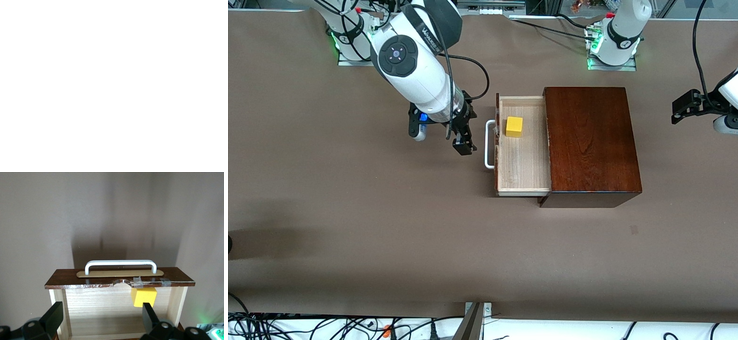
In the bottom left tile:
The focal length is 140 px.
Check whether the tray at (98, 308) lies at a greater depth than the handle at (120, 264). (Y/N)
Y
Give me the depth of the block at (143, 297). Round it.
33 cm
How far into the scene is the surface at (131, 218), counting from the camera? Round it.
41 cm
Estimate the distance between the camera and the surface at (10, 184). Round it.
35 cm
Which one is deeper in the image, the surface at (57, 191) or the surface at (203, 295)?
The surface at (203, 295)
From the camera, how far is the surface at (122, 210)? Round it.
39 cm
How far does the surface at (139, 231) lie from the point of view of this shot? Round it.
42 cm
